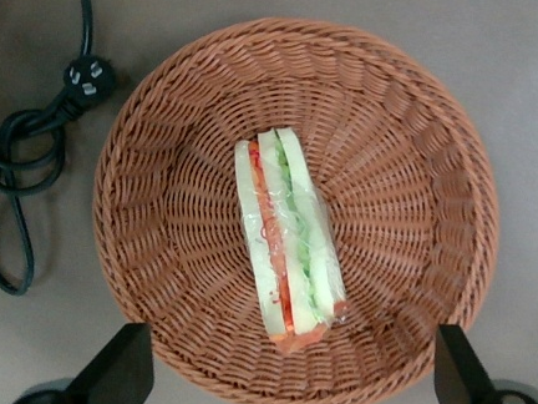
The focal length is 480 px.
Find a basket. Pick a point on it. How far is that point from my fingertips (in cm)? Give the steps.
Where the fingertips would meet: at (297, 332), depth ≈ 16.3 cm
Basket: at (395, 152), depth ≈ 36.7 cm
Ahead = object depth - fingertip depth = 36.7 - 16.3 = 20.4 cm
Right of the fingertips ≈ 5.9 cm
Down from the fingertips ≈ -7.1 cm
Total distance = sqrt(ahead^2 + right^2 + down^2) = sqrt(20.4^2 + 5.9^2 + (-7.1)^2) = 22.4 cm
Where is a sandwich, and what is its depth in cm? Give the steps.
Pixel: (287, 230)
Edge pixels: (248, 248), (329, 231)
Span in pixels = sqrt((329 - 248)^2 + (248 - 231)^2) = 83 px
Actual span ≈ 5.2 cm
Depth = focal length * actual span / span in pixels = 480 * 5.2 / 83 = 30.1 cm
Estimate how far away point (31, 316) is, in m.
0.435
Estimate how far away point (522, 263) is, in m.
0.390
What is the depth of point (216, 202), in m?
0.386
